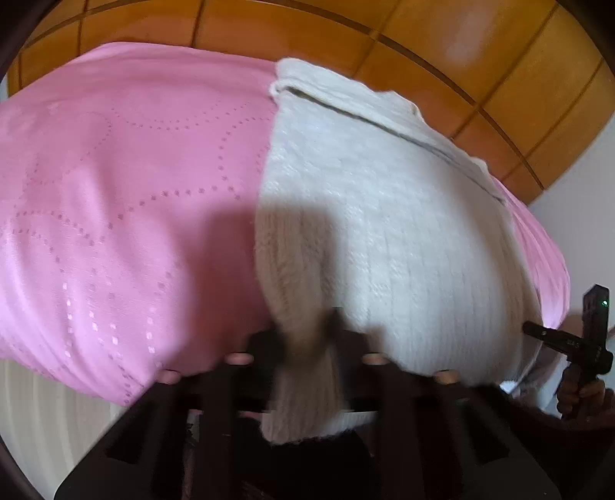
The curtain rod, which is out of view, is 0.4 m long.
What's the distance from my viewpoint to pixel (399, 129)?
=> 27.9 cm
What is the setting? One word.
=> Bedroom
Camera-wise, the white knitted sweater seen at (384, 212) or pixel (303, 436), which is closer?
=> Pixel (303, 436)
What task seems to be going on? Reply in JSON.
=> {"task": "folding or arranging a cream-white knitted item on a bed"}
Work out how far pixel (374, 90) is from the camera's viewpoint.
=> 51.8 cm
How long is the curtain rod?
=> 0.4 m
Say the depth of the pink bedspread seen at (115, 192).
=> 11.7 cm
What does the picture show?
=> A wide-angle view of a cream-white knitted garment or cloth laid on a pink bedspread, with a dark gripper in front and another at the right edge.
